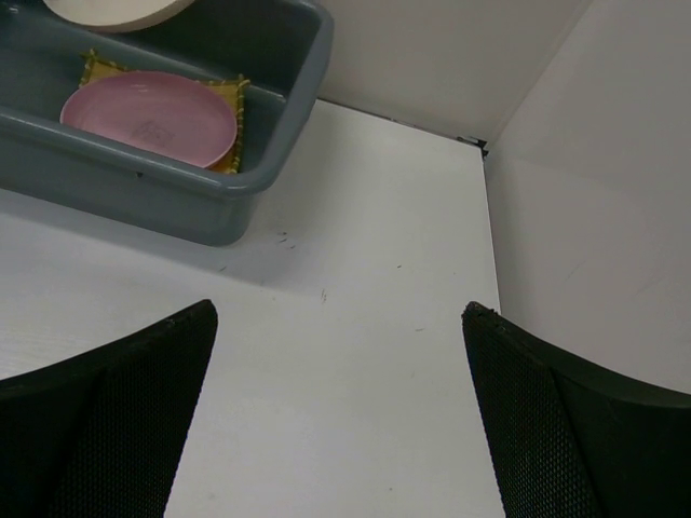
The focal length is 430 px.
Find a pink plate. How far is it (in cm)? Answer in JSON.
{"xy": [159, 112], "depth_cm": 54.8}
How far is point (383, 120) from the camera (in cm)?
70.5
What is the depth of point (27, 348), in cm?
37.9
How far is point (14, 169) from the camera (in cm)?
41.7
